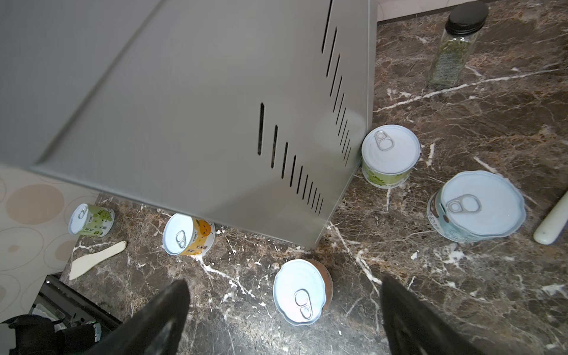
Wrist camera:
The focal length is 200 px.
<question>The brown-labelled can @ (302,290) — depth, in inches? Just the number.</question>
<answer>10.5</answer>
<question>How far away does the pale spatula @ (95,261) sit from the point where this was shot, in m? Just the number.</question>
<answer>0.526</answer>
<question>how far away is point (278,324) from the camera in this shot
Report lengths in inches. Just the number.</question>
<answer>12.5</answer>
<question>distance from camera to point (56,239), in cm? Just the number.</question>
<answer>59.4</answer>
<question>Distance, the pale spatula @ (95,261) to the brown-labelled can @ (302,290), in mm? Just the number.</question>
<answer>590</answer>
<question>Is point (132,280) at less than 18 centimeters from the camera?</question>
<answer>No</answer>
